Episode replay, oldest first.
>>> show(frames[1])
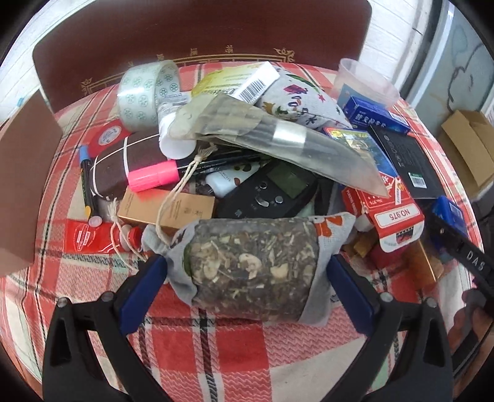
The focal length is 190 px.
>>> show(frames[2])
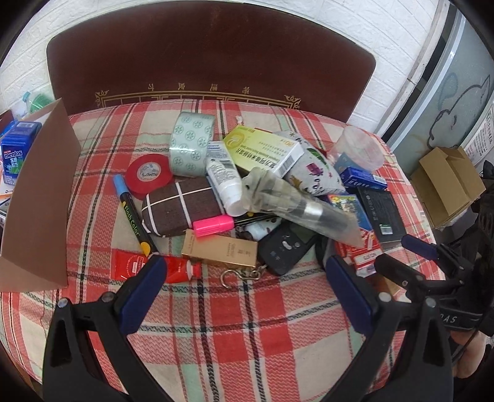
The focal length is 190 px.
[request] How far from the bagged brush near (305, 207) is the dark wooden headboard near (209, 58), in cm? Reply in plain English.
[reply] Close to 35.6 cm.
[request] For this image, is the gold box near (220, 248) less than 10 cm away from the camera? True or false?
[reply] false
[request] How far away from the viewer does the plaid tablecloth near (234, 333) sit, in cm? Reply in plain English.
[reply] Roughly 16.3 cm.
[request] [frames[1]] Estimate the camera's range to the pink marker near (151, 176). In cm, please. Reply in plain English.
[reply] Looks like 13.1 cm.
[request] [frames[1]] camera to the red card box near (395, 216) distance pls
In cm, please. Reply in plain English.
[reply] The red card box near (395, 216) sits about 10.4 cm away.
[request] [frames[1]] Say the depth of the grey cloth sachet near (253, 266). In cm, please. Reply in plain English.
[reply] Maybe 8.8 cm.
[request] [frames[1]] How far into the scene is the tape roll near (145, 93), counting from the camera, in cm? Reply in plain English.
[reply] Around 14.2 cm.
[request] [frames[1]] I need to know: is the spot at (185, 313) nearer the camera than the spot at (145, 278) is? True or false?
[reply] false
